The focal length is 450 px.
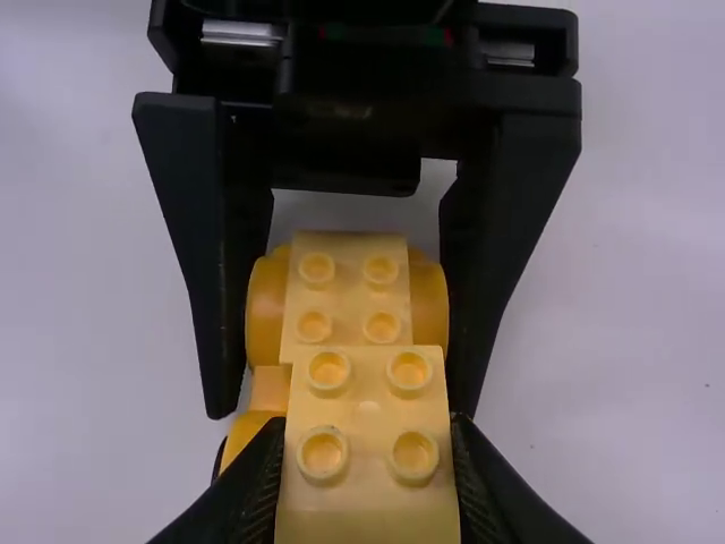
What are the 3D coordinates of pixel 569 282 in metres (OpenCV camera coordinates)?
(0.076, 0.002, 0.165)

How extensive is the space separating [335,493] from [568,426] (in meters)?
0.090

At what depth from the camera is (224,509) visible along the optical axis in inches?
2.33

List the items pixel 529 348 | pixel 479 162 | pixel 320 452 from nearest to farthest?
pixel 320 452, pixel 479 162, pixel 529 348

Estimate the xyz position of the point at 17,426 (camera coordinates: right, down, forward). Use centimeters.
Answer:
(-10.4, 4.5, 13.2)

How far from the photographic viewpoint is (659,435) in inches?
5.37

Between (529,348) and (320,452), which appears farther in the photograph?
(529,348)

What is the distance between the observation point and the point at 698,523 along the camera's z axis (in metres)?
0.124

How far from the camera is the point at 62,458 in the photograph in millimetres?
128

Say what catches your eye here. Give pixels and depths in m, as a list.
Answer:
- yellow block (367, 455): 0.084 m
- studs (322, 455): 0.083 m

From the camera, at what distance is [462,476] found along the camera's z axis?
0.259 feet

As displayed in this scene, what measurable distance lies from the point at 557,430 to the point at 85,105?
9.51 inches

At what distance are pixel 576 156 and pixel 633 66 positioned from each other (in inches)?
7.60

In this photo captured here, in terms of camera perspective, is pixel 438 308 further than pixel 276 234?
No

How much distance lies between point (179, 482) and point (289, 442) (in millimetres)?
61

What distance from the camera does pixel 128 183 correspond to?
0.184 metres

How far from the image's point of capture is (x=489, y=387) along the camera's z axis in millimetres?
143

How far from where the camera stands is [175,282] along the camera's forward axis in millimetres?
159
